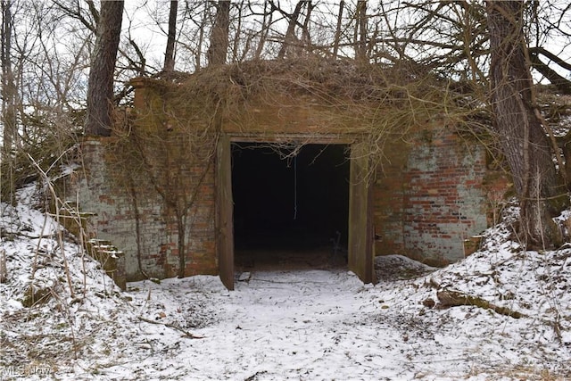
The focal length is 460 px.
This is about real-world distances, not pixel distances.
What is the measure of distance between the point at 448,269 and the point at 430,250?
2.40m

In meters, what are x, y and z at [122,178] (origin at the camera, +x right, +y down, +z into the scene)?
(-2.73, -0.19, 7.66)

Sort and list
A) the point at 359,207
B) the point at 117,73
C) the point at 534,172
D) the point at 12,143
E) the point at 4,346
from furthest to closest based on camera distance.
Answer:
the point at 117,73
the point at 359,207
the point at 12,143
the point at 534,172
the point at 4,346

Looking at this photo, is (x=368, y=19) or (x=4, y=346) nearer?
(x=4, y=346)

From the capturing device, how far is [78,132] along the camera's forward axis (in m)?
7.98

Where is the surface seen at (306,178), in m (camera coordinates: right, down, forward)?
(0.73, -0.44, 16.05)

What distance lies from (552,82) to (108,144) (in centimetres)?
717

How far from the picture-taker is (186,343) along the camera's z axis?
4.98 metres

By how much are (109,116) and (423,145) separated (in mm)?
5849

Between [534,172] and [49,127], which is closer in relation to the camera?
[534,172]

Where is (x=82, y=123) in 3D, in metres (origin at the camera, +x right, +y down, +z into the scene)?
(-3.68, -1.21, 8.30)

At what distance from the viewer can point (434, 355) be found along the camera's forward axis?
443cm

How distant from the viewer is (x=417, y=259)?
29.8 feet

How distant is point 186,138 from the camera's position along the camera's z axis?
8.13 metres

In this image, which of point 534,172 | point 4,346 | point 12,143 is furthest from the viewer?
point 12,143

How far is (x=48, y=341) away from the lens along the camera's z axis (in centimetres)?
444

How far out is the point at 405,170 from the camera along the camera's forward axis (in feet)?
30.2

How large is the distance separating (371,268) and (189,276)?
325 cm

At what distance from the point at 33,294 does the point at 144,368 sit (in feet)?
6.13

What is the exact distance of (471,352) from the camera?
4.37 meters

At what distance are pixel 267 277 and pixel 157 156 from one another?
3.12 metres

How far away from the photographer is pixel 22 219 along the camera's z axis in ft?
21.4
